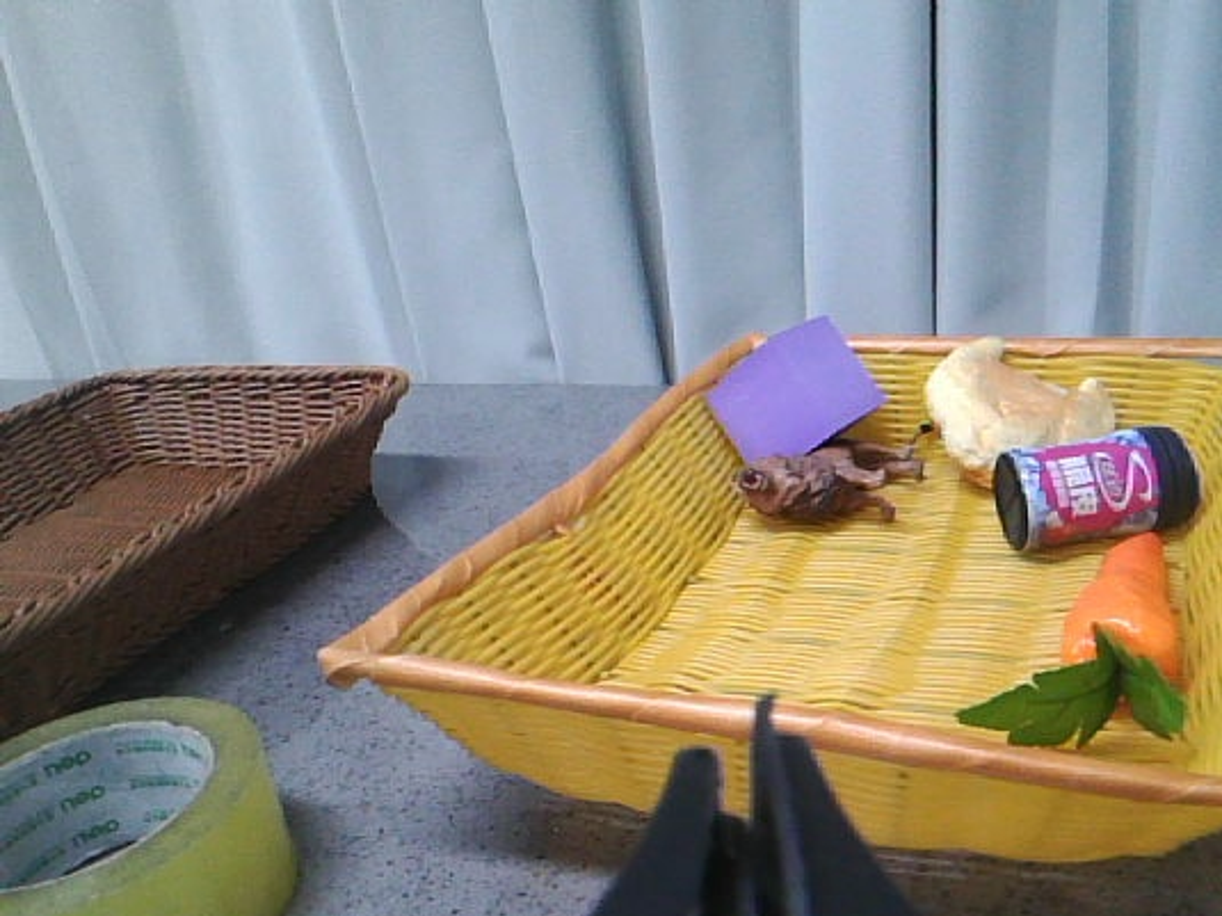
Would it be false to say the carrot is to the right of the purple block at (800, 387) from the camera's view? no
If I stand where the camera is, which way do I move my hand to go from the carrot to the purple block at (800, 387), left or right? left
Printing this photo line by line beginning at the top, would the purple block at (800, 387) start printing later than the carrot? no
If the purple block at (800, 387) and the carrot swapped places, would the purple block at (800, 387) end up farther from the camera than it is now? no
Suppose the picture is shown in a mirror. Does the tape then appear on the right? yes
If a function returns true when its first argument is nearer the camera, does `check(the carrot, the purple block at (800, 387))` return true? yes
